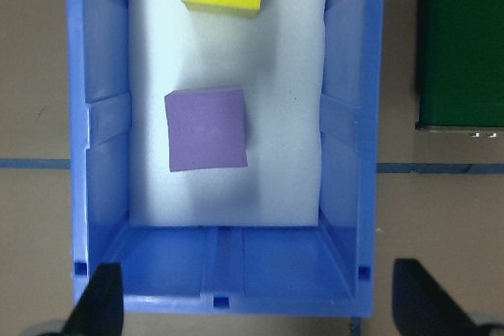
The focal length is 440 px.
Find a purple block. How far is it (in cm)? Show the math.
Pixel: (205, 119)
Edges: (203, 89), (209, 167)
Apparent span = sqrt((209 - 203)^2 + (167 - 89)^2) = 78 px
Actual span: about 6.0 cm
Depth = focal length * actual span / apparent span = 440 * 6.0 / 78 = 33.8 cm
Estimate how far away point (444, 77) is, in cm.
34.3
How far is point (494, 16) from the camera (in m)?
0.338
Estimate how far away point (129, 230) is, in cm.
39.1
